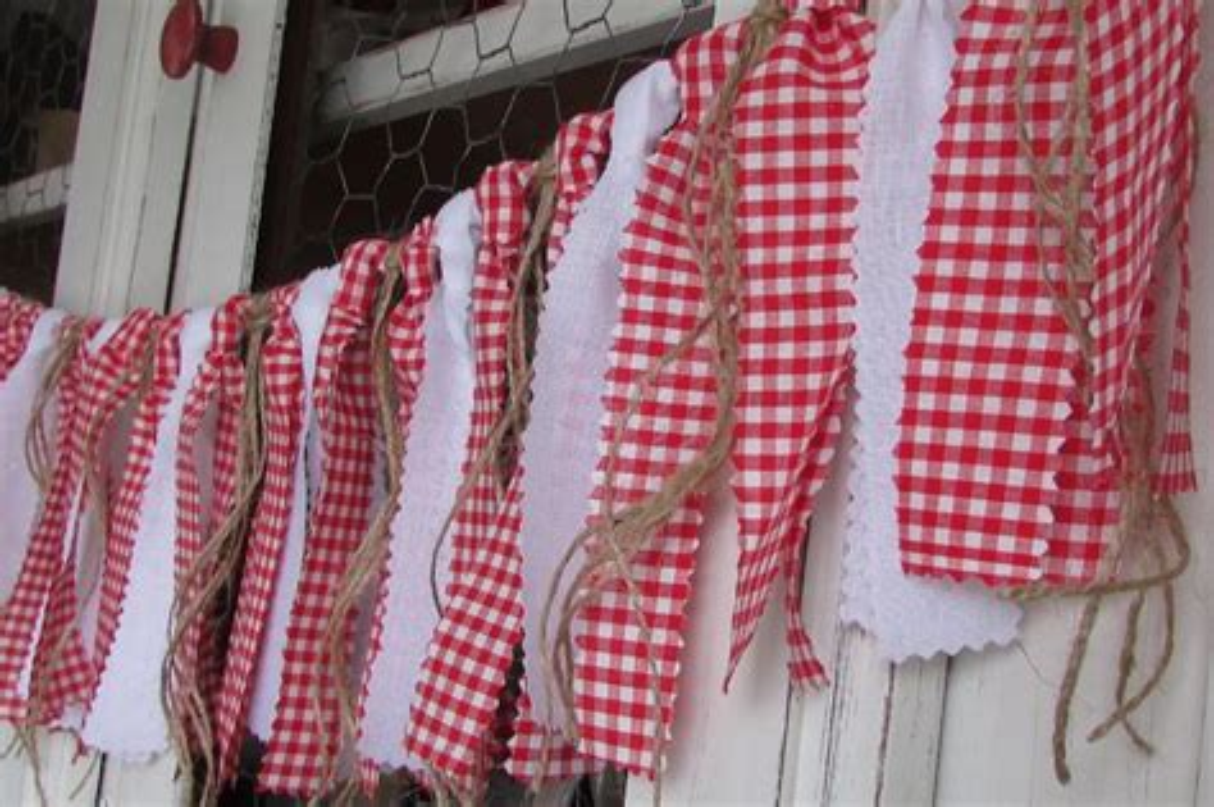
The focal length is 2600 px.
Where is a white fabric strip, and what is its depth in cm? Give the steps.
Location: (582, 354)
Edge pixels: (536, 718), (649, 67)
Span in the image = sqrt((649 - 536)**2 + (718 - 67)**2) = 661 px
Real span ~ 19.0 cm
Distance = focal length * real span / span in the image = 2600 * 19.0 / 661 = 74.7 cm
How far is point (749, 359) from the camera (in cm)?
69.7
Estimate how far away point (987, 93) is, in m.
0.663
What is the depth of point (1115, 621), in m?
0.675
